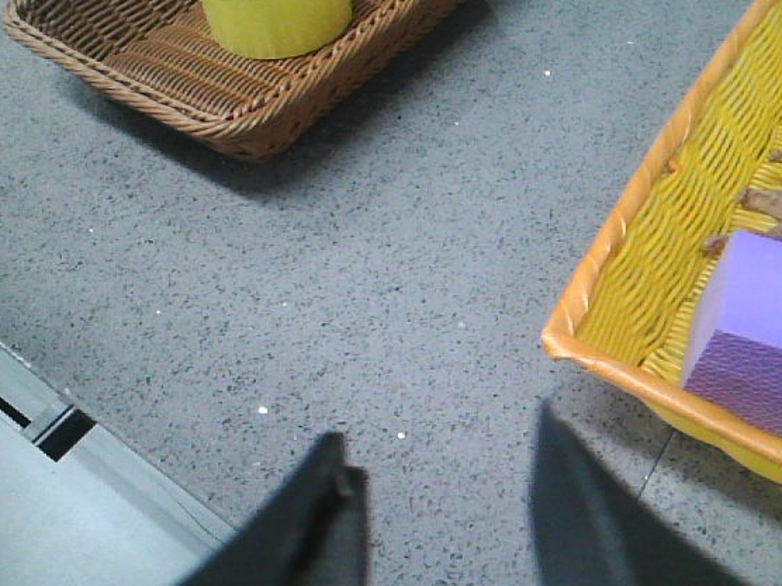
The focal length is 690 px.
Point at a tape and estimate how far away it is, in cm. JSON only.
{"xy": [269, 13], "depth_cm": 48.6}
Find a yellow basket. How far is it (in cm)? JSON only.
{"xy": [622, 318], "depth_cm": 32.2}
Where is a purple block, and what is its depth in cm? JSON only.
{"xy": [781, 353], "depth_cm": 27.3}
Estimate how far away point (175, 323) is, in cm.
39.2
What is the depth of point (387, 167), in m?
0.459
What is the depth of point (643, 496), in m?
0.316
